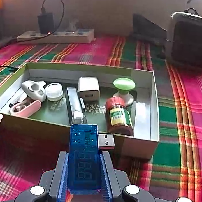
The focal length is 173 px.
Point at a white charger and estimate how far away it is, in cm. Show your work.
Position in the image: (88, 91)
Endpoints: (78, 89), (99, 89)
Span in the image = 99 - 78 = 21 px
Physical span ≈ 3.2 cm
Depth = focal length × physical span / span in the image = 173 × 3.2 / 21 = 26.4 cm
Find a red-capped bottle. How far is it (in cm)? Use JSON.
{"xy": [118, 119], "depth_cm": 19.4}
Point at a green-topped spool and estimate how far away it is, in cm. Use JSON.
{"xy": [124, 87], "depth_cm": 24.0}
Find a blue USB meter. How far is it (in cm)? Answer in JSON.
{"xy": [84, 158], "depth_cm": 11.8}
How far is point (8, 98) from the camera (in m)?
0.285
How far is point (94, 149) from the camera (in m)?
0.121
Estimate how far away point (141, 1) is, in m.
0.432
